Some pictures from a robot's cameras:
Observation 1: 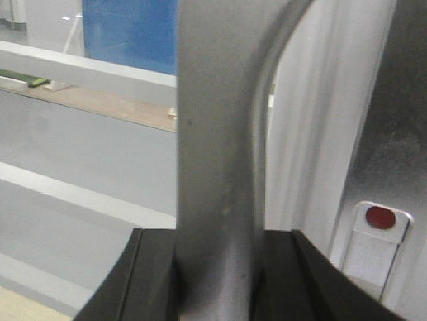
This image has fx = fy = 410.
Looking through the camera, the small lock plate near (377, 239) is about 231 mm away.
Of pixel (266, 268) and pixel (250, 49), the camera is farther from pixel (266, 268).
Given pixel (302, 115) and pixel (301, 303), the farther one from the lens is pixel (302, 115).
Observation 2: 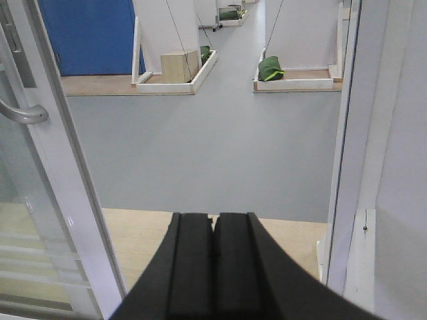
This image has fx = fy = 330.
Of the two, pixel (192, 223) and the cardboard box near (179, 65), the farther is the cardboard box near (179, 65).
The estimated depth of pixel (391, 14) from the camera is 425 mm.
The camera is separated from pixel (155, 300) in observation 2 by 73 mm.
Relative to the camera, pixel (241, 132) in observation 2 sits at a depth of 2114 mm.
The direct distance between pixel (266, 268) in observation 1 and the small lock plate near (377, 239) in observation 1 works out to 162 mm.
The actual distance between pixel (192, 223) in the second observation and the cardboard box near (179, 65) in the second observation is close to 2821 mm.
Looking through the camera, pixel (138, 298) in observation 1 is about 79 mm away.
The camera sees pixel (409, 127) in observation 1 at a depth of 198 mm.
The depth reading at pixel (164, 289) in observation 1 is 80 mm.
